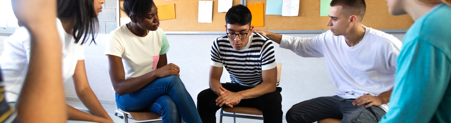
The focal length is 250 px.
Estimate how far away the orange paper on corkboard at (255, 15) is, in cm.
244.9
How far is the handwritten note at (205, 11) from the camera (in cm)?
259.6
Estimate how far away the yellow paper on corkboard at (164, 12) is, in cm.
272.9
